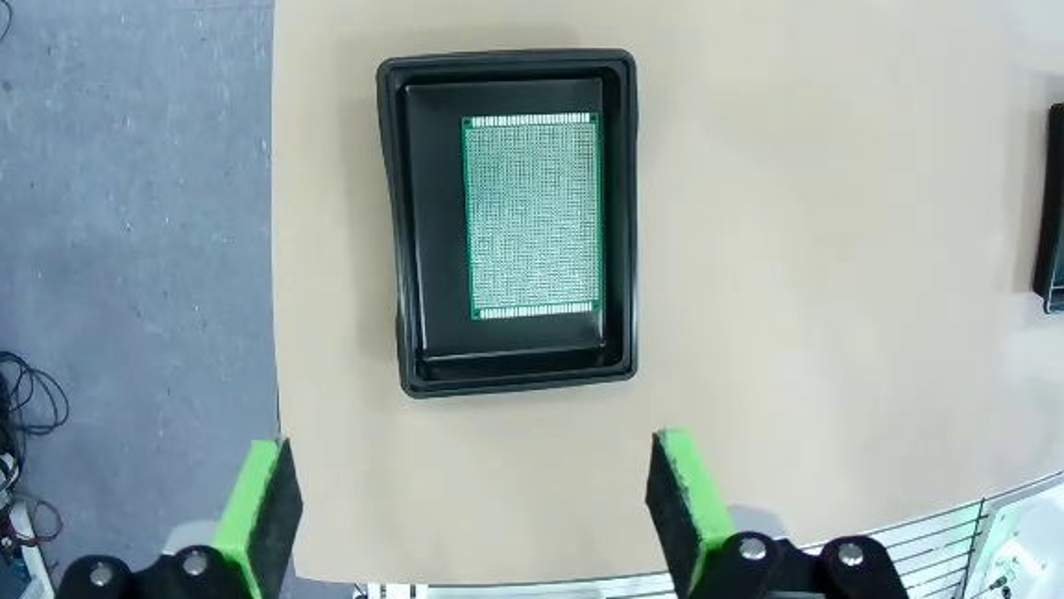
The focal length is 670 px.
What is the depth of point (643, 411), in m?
0.421
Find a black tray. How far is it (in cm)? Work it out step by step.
Position in the image: (455, 352)
Endpoints: (504, 53), (525, 388)
Apparent size = √((525 − 504)² + (388 − 53)²) = 336 px
Physical size ≈ 19.0 cm
Depth = focal length × physical size ÷ apparent size = 670 × 19.0 ÷ 336 = 37.9 cm
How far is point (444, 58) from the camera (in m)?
0.336
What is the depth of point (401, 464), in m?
0.415
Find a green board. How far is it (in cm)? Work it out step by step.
Position in the image: (532, 167)
Endpoints: (530, 114), (537, 316)
Apparent size = √((537 − 530)² + (316 − 114)²) = 202 px
Physical size ≈ 12.0 cm
Depth = focal length × physical size ÷ apparent size = 670 × 12.0 ÷ 202 = 39.8 cm
